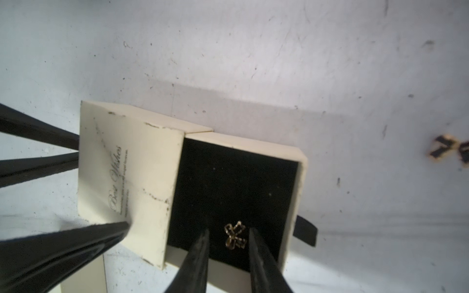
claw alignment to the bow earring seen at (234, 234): right: 3mm, then up: 1mm
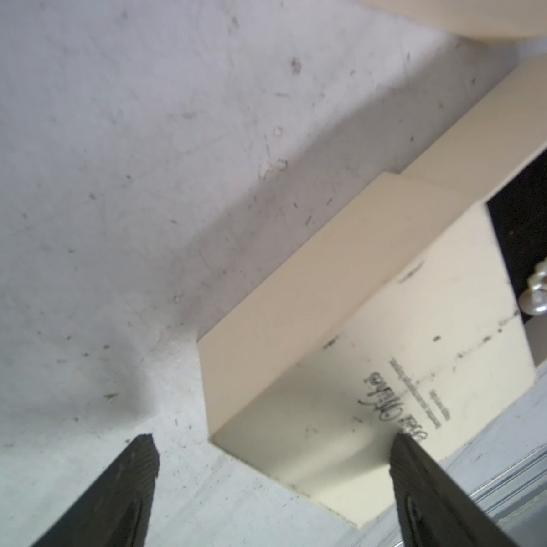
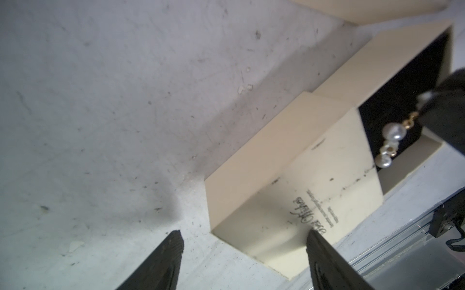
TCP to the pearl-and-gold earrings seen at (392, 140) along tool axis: 15mm
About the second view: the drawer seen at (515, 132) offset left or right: right: 62mm
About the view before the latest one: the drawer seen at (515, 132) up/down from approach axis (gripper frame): up: 83mm
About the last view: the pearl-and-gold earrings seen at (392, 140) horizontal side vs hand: right
